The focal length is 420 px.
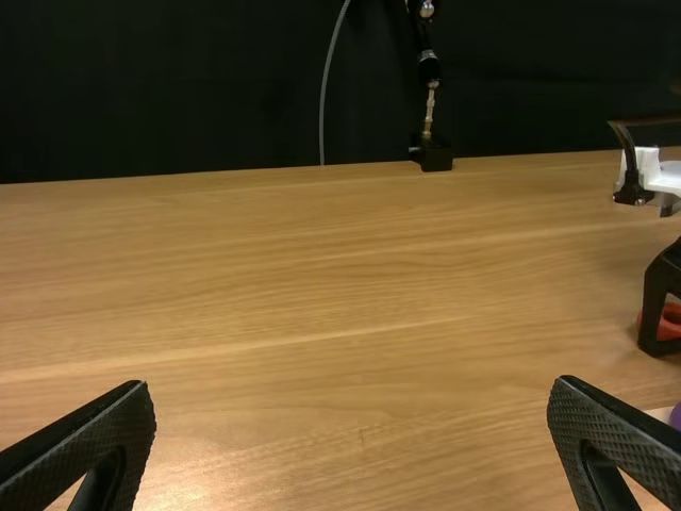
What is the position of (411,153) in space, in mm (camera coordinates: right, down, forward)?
(100, -149, 623)

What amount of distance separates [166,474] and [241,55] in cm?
54.3

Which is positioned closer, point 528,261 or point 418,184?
point 528,261

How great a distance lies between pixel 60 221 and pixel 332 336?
0.35 meters

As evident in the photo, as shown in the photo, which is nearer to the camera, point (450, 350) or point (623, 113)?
point (450, 350)

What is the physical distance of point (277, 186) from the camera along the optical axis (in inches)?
21.33

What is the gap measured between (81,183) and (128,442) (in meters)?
0.57

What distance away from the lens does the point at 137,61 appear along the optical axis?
56.1cm

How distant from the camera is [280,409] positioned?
10.21 inches

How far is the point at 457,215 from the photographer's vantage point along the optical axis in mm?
487

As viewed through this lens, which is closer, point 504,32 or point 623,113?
point 504,32

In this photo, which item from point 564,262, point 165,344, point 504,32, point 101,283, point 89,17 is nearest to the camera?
point 165,344

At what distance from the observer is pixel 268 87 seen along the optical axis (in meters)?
0.62

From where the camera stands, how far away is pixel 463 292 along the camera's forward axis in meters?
0.36

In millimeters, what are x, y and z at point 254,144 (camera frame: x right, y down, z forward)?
(-140, -171, 653)

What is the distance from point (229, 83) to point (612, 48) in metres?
0.64

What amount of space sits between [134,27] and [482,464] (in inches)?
24.70

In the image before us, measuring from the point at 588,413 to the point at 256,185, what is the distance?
0.51m

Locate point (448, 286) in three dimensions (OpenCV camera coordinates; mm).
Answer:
(93, 30, 370)

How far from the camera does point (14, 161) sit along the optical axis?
589 millimetres

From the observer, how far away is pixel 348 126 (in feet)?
2.19

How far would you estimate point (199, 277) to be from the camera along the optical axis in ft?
1.23

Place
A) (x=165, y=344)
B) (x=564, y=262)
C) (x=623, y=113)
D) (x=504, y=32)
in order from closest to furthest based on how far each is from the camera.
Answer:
(x=165, y=344)
(x=564, y=262)
(x=504, y=32)
(x=623, y=113)
